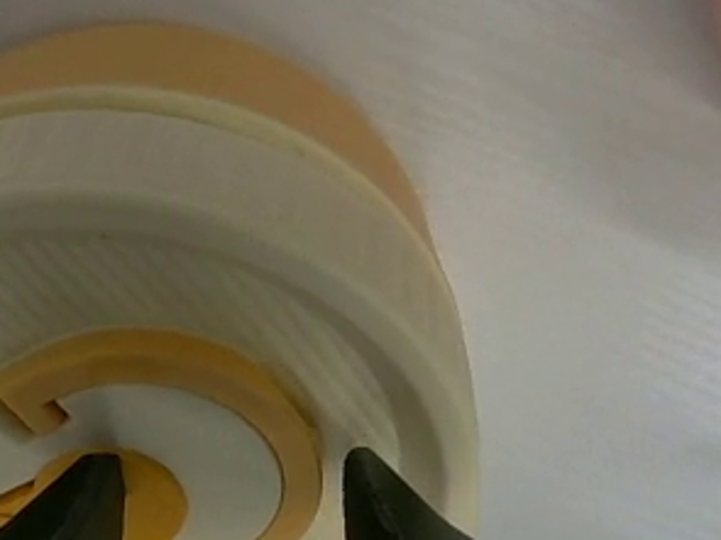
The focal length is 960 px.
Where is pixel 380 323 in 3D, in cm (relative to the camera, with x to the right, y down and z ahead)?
(0.2, 0.7, 13.0)

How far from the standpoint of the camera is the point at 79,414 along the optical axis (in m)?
0.137

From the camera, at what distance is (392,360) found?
0.439 feet

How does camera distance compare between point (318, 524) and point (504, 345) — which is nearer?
point (318, 524)

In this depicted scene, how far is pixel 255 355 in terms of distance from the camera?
13.5cm

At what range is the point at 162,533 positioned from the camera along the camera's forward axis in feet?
0.496

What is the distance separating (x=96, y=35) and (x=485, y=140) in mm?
74

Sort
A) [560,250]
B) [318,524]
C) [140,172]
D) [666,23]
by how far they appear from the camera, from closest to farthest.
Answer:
1. [140,172]
2. [318,524]
3. [666,23]
4. [560,250]

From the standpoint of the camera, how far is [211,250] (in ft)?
0.403

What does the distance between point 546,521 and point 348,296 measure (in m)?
0.141

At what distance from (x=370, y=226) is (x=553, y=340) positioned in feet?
0.284

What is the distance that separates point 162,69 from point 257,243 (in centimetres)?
3.8

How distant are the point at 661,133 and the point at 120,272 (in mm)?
110

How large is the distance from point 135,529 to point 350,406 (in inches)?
1.65

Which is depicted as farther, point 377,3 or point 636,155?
point 636,155

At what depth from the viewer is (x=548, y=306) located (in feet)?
0.685

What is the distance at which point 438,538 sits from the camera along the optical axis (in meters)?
0.105

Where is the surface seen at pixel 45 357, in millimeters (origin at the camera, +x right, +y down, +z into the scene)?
(-45, 12, 131)

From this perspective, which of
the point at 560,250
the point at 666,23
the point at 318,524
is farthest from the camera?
the point at 560,250

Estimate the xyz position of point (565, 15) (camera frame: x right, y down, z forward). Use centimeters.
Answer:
(3.5, -4.3, 17.5)

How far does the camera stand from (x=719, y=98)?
0.186m

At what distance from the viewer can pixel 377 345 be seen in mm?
132

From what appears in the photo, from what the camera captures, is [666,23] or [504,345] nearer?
[666,23]
